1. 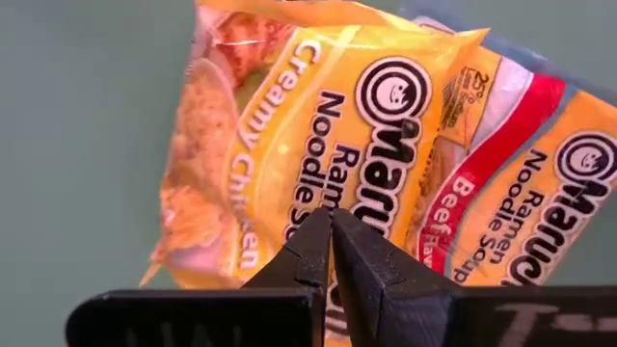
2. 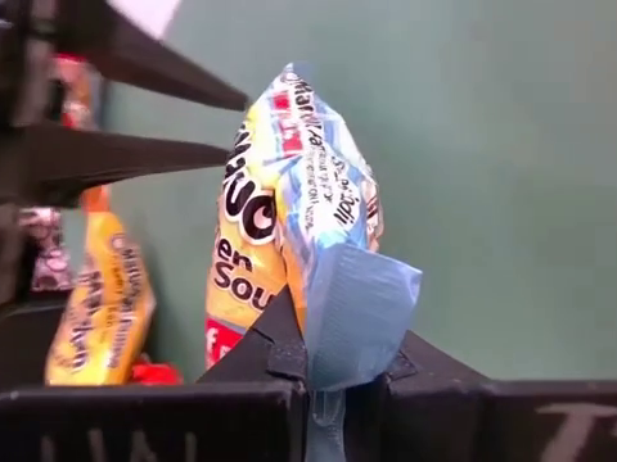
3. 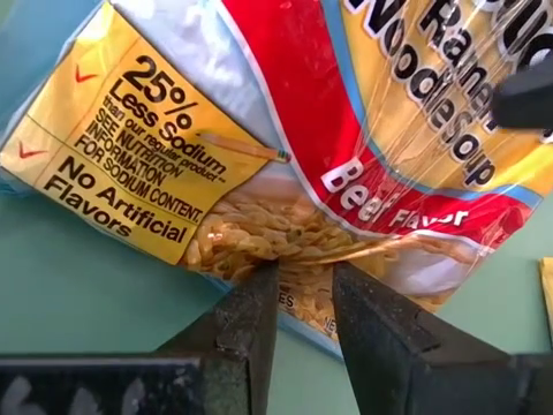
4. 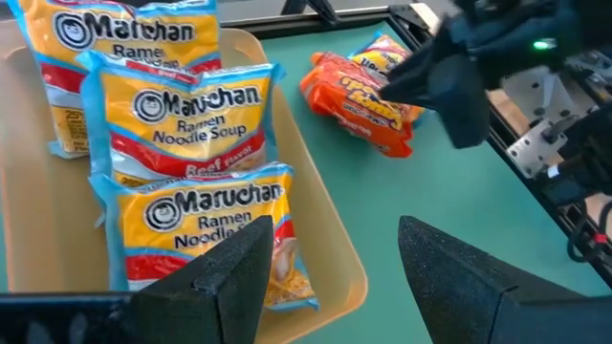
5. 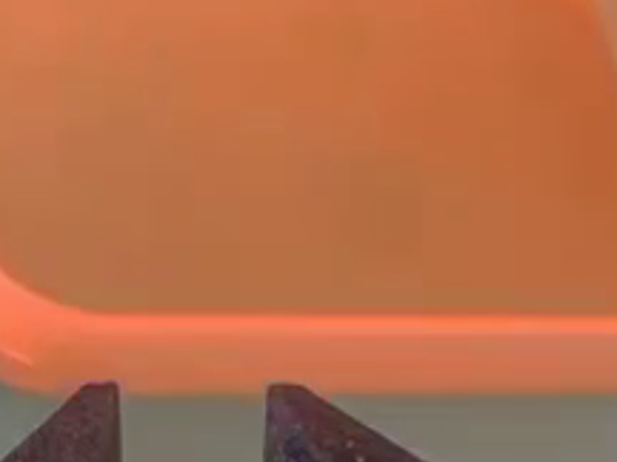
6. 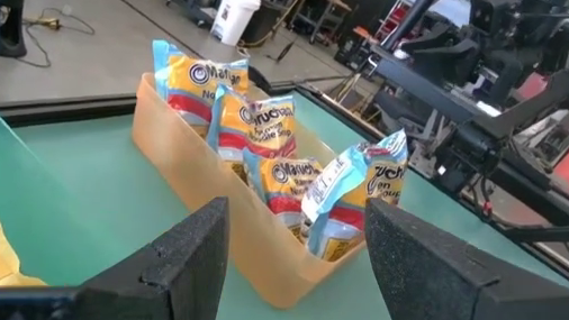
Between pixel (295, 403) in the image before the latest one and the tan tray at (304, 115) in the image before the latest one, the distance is 11.4 cm.
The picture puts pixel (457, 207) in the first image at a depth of 12.0 cm.
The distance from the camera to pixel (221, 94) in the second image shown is 17.0 cm.
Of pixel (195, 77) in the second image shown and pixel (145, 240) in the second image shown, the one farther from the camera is pixel (145, 240) in the second image shown.
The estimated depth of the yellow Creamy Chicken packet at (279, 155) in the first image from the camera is 11.3 cm.
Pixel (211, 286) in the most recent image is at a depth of 8.4 cm.
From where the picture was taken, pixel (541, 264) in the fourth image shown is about 38.2 cm away.
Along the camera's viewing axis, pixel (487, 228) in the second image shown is 14.2 cm out.
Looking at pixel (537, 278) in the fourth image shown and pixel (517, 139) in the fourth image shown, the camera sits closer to pixel (537, 278) in the fourth image shown.
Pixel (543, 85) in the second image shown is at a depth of 13.1 cm.
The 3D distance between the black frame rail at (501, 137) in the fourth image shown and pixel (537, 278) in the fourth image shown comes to 48.4 cm.
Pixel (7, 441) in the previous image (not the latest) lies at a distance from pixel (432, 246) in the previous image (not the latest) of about 10.1 cm.
